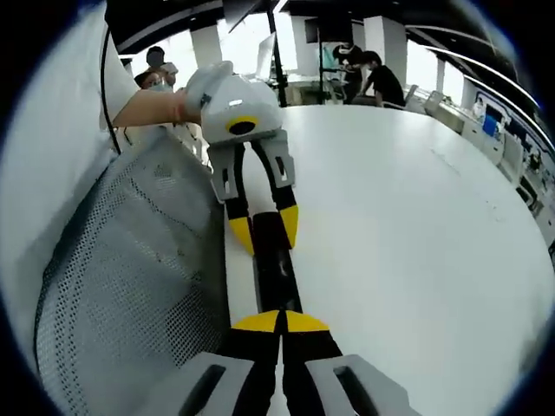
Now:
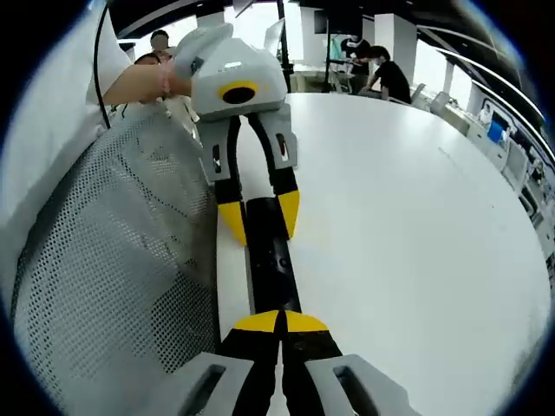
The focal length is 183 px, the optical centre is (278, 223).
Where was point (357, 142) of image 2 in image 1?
[352, 152]
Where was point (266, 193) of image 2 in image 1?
[270, 208]
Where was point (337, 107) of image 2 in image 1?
[333, 118]
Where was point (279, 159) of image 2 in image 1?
[279, 178]
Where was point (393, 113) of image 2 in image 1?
[387, 120]
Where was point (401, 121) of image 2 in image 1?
[396, 128]
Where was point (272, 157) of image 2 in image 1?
[273, 177]
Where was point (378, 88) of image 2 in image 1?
[372, 93]
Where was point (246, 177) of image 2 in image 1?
[252, 194]
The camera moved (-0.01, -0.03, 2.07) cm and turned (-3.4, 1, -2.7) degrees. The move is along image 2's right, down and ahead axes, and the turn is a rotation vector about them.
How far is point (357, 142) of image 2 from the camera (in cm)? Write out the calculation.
Match in image 1: (352, 152)
Lens distortion: too large to triangulate
Depth ≈ 31.2 cm
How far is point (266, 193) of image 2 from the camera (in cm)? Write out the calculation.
Match in image 1: (270, 208)
Lens distortion: small
With the camera's turn undone = (270, 208) rotated by (3.4, -1, 2.7) degrees = (268, 197)
Disparity in y = 197 - 193 = 4 px, too small to triangulate
Depth ≈ 23.0 cm
